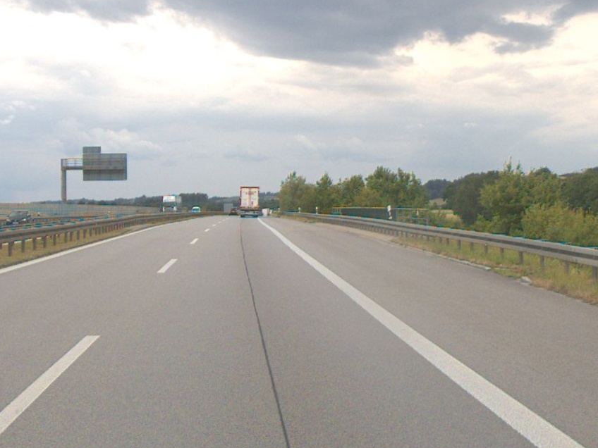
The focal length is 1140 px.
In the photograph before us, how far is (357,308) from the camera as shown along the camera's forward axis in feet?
55.3

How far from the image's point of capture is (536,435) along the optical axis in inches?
303

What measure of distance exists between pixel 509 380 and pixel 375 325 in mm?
4372

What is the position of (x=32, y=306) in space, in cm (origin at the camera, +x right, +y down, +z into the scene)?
(-397, 118, 1688)

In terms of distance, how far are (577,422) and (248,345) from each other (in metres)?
4.89

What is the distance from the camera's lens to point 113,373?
10.2 m

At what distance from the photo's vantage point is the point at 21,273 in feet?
81.0

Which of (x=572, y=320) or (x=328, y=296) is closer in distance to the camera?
(x=572, y=320)

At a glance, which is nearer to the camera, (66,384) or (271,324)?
(66,384)

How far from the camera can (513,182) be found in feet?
146

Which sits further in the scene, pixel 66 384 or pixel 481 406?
pixel 66 384

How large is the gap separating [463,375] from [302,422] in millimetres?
2812

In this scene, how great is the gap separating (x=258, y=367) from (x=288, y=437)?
3.18 metres

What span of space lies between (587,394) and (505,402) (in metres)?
0.84

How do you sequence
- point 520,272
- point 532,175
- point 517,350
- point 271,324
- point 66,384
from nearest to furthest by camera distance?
1. point 66,384
2. point 517,350
3. point 271,324
4. point 520,272
5. point 532,175

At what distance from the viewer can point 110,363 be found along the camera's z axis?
10.9 m

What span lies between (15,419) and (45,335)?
523 cm

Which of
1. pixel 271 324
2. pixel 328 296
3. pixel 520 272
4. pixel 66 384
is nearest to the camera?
pixel 66 384

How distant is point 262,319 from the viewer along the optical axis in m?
15.2

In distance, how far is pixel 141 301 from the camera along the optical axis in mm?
17721

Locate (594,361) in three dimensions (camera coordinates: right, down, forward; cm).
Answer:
(291, 129, 1136)

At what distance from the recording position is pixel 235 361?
36.4ft

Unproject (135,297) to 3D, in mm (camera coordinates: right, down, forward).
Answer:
(-2669, 1140, 18483)
